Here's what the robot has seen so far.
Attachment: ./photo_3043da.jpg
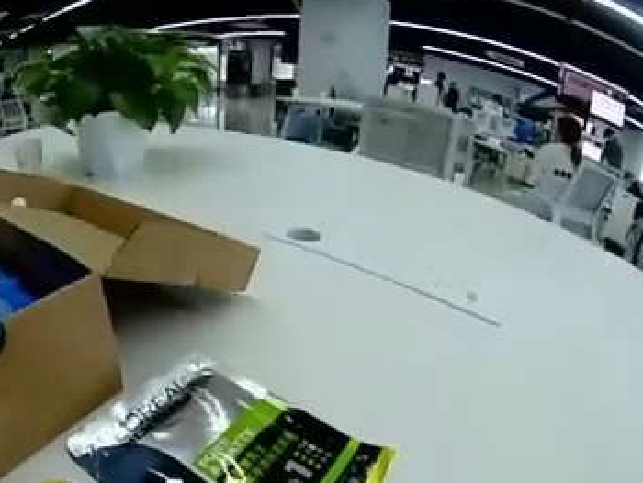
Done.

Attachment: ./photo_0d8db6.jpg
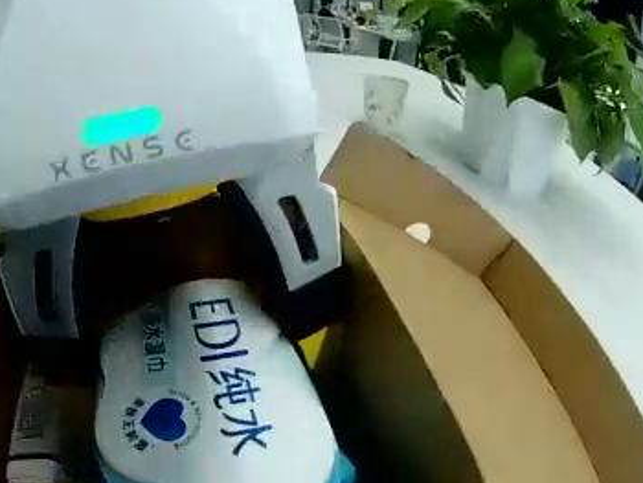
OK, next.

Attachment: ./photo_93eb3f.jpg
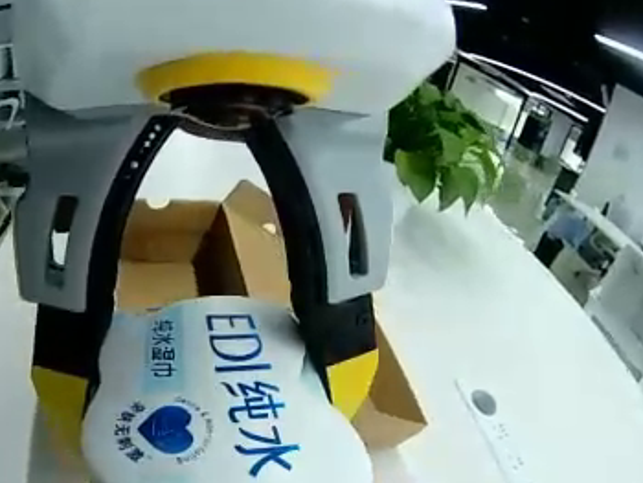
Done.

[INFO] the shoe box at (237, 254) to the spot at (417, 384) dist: 10 inches
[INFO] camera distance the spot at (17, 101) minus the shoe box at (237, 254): 48 inches
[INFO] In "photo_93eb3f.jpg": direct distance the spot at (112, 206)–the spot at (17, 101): 92 inches
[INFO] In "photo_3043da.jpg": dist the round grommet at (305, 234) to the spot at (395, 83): 248 inches
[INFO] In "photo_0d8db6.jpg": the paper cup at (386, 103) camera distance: 22 inches
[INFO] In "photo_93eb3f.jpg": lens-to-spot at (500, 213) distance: 173 inches
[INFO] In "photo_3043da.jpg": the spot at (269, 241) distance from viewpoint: 18 inches
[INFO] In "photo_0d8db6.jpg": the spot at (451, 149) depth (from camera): 22 inches
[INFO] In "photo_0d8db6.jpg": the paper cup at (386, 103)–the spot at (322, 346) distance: 19 inches
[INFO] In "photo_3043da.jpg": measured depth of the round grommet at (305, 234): 19 inches
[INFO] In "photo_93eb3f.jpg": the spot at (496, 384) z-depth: 18 inches
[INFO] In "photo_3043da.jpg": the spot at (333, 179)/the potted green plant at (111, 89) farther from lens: the spot at (333, 179)
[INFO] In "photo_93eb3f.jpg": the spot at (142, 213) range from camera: 17 inches
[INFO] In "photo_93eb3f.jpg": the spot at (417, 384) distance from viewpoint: 17 inches
